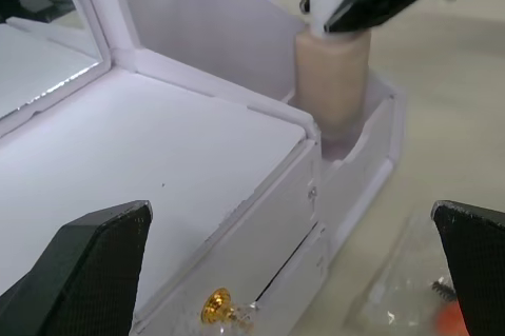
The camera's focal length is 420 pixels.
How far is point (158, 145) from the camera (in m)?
0.18
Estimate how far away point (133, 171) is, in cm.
16.9
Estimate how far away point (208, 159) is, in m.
0.17
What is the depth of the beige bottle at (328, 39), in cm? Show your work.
Physical size ≈ 4.1 cm
Opposite edges: (295, 39), (369, 39)
Size in the image = 369 − 295 = 74 px
Depth = focal length × physical size / size in the image = 420 × 4.1 / 74 = 23.3 cm
